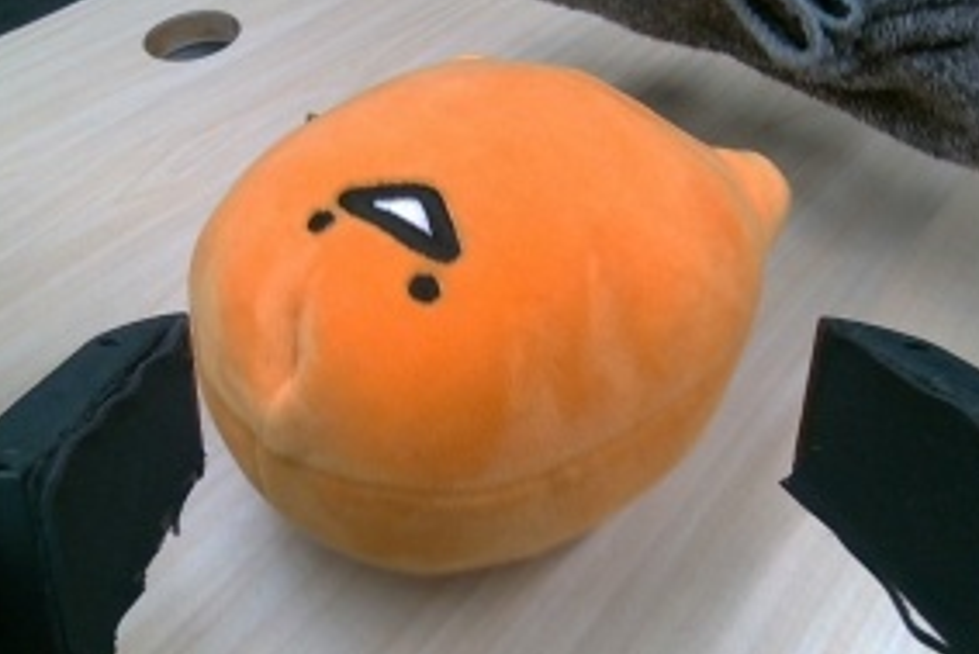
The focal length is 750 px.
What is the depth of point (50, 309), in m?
0.27
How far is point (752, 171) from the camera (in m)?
0.20
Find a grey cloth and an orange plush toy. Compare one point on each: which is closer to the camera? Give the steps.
Grey cloth: pixel (925, 50), depth ≈ 20.8 cm
Orange plush toy: pixel (475, 275), depth ≈ 14.5 cm
Compare the depths: 14.5 < 20.8
Closer: orange plush toy
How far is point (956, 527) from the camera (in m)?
0.07
